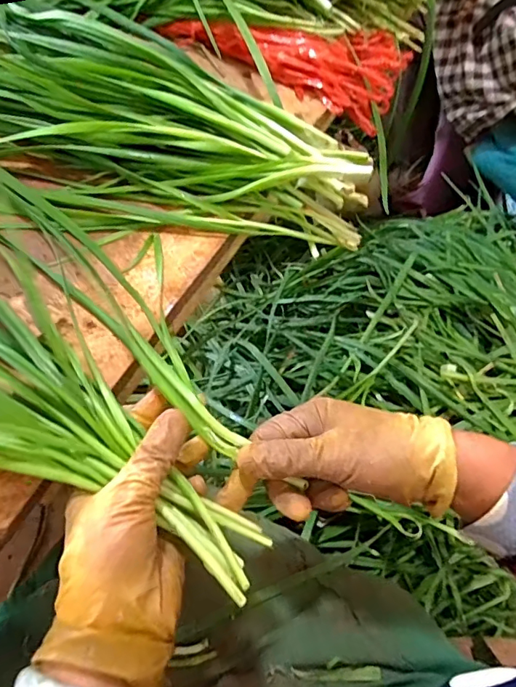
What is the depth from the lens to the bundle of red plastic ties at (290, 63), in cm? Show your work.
Edge pixels: (158, 28), (375, 132)
Actual size across the line of sight ≈ 22.5 cm
Size in the image = √((375 - 158)² + (132 - 28)²) = 241 px
Focal length ≈ 480 px
Distance from the camera = focal length × actual size / size in the image = 480 × 22.5 / 241 = 44.8 cm
